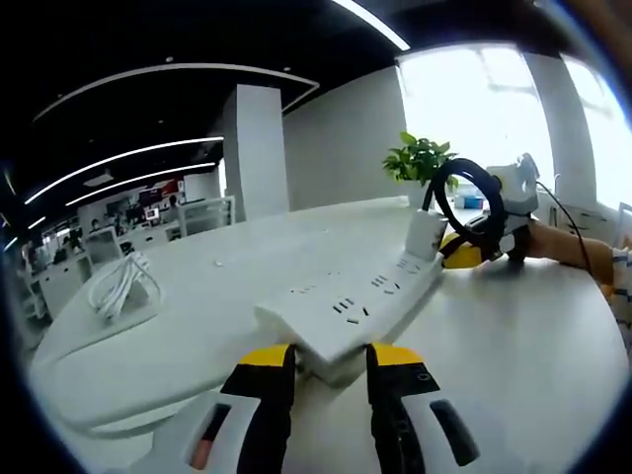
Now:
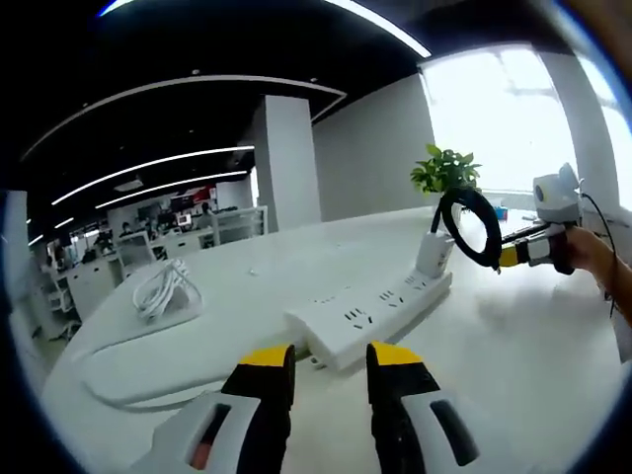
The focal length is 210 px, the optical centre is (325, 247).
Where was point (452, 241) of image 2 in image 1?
[445, 220]
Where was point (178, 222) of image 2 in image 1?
[146, 217]
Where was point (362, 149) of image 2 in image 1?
[333, 140]
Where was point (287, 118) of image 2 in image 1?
[258, 109]
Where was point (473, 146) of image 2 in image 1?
[447, 137]
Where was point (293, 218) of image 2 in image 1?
[261, 210]
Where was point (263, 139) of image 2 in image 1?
[232, 130]
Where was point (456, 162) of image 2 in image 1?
[432, 151]
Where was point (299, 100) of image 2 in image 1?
[271, 89]
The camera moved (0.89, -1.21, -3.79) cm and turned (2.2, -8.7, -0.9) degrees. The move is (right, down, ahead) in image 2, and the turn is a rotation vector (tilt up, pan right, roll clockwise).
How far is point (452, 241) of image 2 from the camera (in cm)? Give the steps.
In image 1: (445, 220)
Lens distortion: too large to triangulate
Depth: about 21.1 cm
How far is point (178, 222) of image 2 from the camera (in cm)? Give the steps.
In image 1: (146, 217)
Lens distortion: too large to triangulate
Depth: about 365.8 cm
